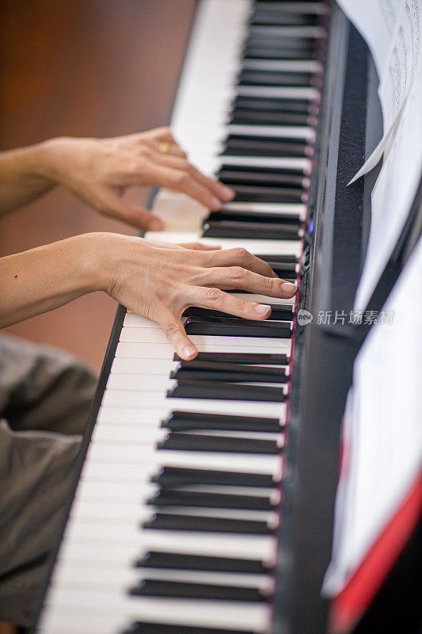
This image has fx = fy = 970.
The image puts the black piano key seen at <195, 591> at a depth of 639mm.
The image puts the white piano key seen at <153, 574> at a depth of 650mm.
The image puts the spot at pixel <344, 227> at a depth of 746mm.
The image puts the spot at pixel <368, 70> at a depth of 895mm.
